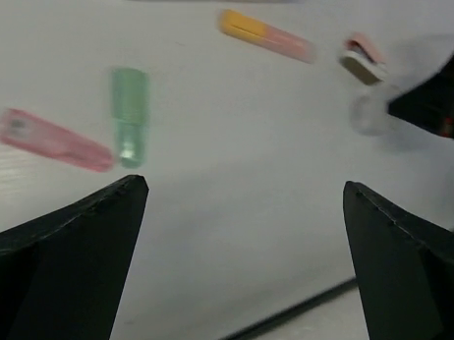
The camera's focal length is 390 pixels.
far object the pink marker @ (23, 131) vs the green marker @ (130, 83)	the green marker
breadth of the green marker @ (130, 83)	0.03 meters
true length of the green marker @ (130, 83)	0.08 meters
